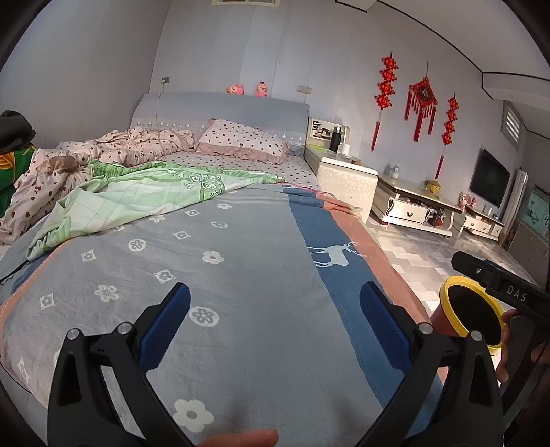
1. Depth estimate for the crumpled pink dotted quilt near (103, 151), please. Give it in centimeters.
That's 92.3cm.
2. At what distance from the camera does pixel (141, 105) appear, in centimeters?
Maybe 183.7cm.
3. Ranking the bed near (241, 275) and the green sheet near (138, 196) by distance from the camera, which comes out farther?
The more distant is the green sheet.
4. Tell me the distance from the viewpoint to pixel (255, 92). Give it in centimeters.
208.6cm.
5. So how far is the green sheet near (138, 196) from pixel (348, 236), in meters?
It's about 0.696m.
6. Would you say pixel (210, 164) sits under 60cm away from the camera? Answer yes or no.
no
